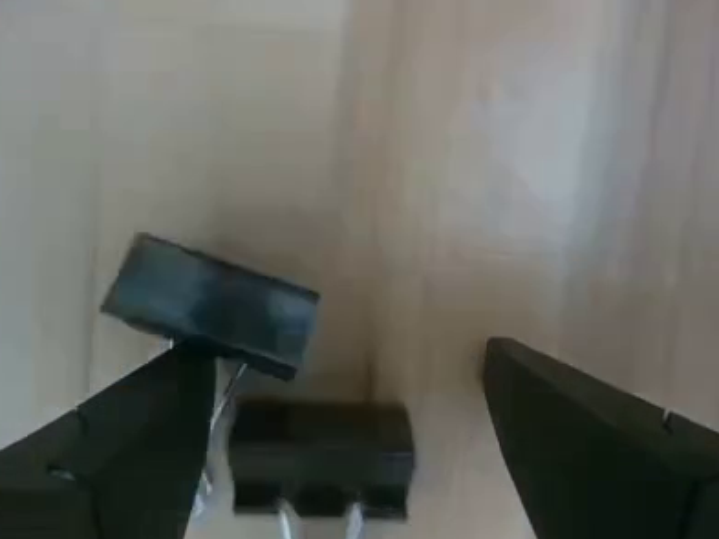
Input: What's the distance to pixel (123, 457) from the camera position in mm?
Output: 62 millimeters.
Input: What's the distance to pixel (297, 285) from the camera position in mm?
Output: 104 millimeters.
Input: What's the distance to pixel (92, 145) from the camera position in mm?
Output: 106 millimeters.
